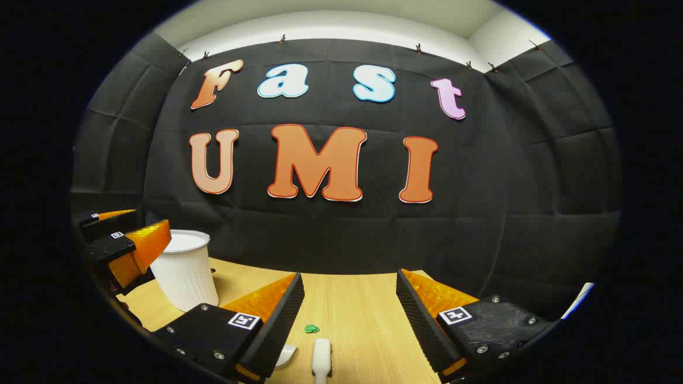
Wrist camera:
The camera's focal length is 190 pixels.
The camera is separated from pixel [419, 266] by 28.2 inches.
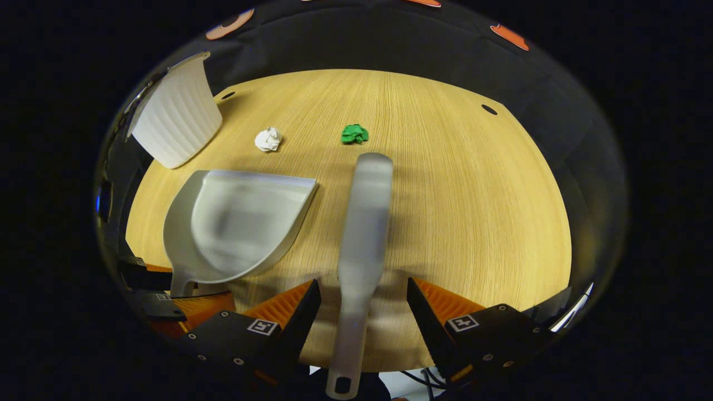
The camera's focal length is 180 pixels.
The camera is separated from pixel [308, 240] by 6.7 inches.
